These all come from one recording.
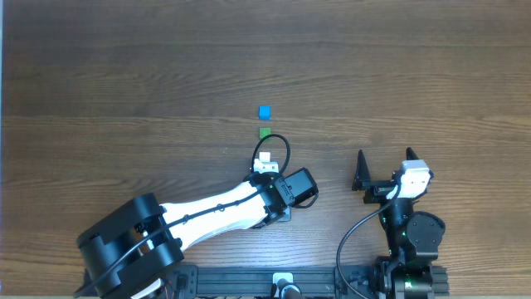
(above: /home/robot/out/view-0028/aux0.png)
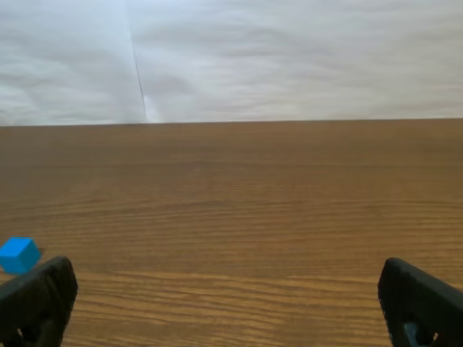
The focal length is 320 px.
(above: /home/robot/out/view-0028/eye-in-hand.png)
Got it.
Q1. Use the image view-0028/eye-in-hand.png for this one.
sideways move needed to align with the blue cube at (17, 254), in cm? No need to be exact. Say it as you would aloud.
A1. Left twenty-two centimetres

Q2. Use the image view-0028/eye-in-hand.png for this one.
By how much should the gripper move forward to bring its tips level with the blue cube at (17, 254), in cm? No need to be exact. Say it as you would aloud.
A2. Seventeen centimetres

